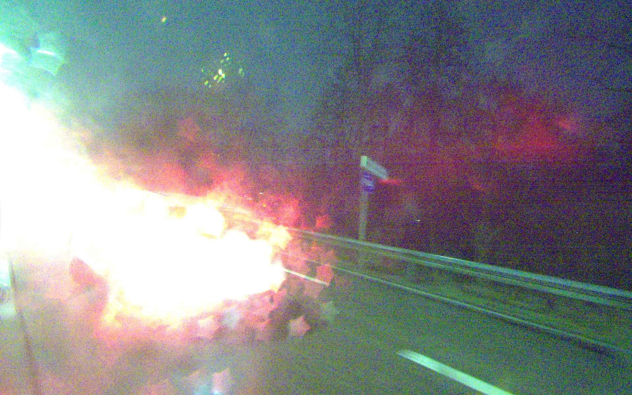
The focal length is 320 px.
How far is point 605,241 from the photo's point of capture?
862cm

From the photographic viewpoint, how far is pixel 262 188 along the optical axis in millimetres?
19913

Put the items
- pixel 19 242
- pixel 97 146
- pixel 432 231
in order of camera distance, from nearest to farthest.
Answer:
pixel 19 242 < pixel 432 231 < pixel 97 146

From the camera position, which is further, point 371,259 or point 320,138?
point 320,138

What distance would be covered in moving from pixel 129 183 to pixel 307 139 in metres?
25.4

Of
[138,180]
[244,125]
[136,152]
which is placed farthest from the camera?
[138,180]

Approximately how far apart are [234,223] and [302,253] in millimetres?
5740

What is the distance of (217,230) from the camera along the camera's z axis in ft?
12.6

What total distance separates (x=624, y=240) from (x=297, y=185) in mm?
19586

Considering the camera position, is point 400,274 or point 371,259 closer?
point 400,274

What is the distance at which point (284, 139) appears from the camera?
885 inches

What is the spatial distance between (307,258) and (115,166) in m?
44.8

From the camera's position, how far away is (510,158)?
1802 cm

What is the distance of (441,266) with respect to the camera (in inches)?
296

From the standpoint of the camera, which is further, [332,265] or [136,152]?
[136,152]

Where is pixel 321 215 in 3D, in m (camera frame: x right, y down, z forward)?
(0.70, 1.43, 54.63)

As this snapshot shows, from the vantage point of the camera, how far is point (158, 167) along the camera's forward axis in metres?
43.6

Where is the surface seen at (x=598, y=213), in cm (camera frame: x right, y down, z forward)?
(843, 20, 973)

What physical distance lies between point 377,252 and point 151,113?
36183mm

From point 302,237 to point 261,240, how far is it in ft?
22.6

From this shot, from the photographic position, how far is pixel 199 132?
21.3 m

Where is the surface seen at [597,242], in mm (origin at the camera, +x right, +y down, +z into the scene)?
(7253, 901, 8409)

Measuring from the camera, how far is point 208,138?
2159 centimetres
